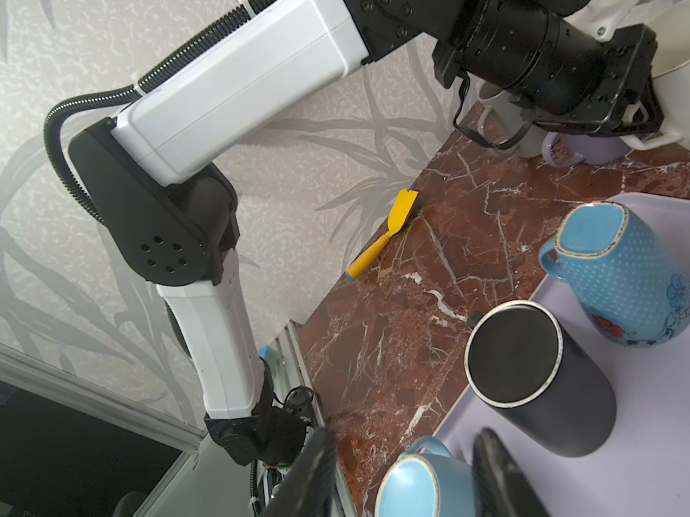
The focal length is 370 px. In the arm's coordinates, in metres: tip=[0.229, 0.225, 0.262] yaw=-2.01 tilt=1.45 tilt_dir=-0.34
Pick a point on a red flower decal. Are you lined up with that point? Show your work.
Red flower decal: at (608, 327)
Where the gripper would land, going straight down: below the image
Gap right in the image ≈ 0.045 m
Gap up in the image ≈ 0.154 m
Image right, in the arm's axes = (cos(yaw), sin(yaw)) = (cos(-2.01), sin(-2.01)) = (-0.425, -0.905)
Image up, in the arm's axes = (-sin(yaw), cos(yaw)) = (0.905, -0.425)
Move = gap right · image right + gap up · image up = 0.045 · (-0.425, -0.905) + 0.154 · (0.905, -0.425) = (0.120, -0.106) m
Target = tip + move = (0.229, 0.225) + (0.120, -0.106) = (0.349, 0.119) m
Length of the move = √(0.120² + (-0.106)²) = 0.160 m
Lined up (within 0.02 m)? 0.160 ≥ 0.02, so no
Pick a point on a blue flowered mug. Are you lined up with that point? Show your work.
Blue flowered mug: at (623, 273)
Where the gripper would land, going straight down: below the image
Gap right in the image ≈ 0.074 m
Gap up in the image ≈ 0.145 m
Image right, in the arm's axes = (cos(yaw), sin(yaw)) = (cos(-2.01), sin(-2.01)) = (-0.425, -0.905)
Image up, in the arm's axes = (-sin(yaw), cos(yaw)) = (0.905, -0.425)
Move = gap right · image right + gap up · image up = 0.074 · (-0.425, -0.905) + 0.145 · (0.905, -0.425) = (0.100, -0.129) m
Target = tip + move = (0.229, 0.225) + (0.100, -0.129) = (0.329, 0.096) m
Length of the move = √(0.100² + (-0.129)²) = 0.163 m
Lined up (within 0.02 m)? 0.163 ≥ 0.02, so no
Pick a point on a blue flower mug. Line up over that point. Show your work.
Blue flower mug: at (424, 498)
Where the gripper would land, going straight down: below the image
Gap right in the image ≈ -0.100 m
Gap up in the image ≈ 0.053 m
Image right, in the arm's axes = (cos(yaw), sin(yaw)) = (cos(-2.01), sin(-2.01)) = (-0.425, -0.905)
Image up, in the arm's axes = (-sin(yaw), cos(yaw)) = (0.905, -0.425)
Move = gap right · image right + gap up · image up = -0.100 · (-0.425, -0.905) + 0.053 · (0.905, -0.425) = (0.090, 0.068) m
Target = tip + move = (0.229, 0.225) + (0.090, 0.068) = (0.319, 0.293) m
Length of the move = √(0.090² + 0.068²) = 0.113 m
Lined up before the move (within 0.02 m)? 0.113 ≥ 0.02, so no
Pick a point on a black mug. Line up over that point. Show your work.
Black mug: at (532, 375)
Where the gripper would land, going straight down: below the image
Gap right in the image ≈ -0.008 m
Gap up in the image ≈ 0.101 m
Image right, in the arm's axes = (cos(yaw), sin(yaw)) = (cos(-2.01), sin(-2.01)) = (-0.425, -0.905)
Image up, in the arm's axes = (-sin(yaw), cos(yaw)) = (0.905, -0.425)
Move = gap right · image right + gap up · image up = -0.008 · (-0.425, -0.905) + 0.101 · (0.905, -0.425) = (0.095, -0.036) m
Target = tip + move = (0.229, 0.225) + (0.095, -0.036) = (0.324, 0.189) m
Length of the move = √(0.095² + (-0.036)²) = 0.102 m
Lined up before the move (within 0.02 m)? 0.102 ≥ 0.02, so no
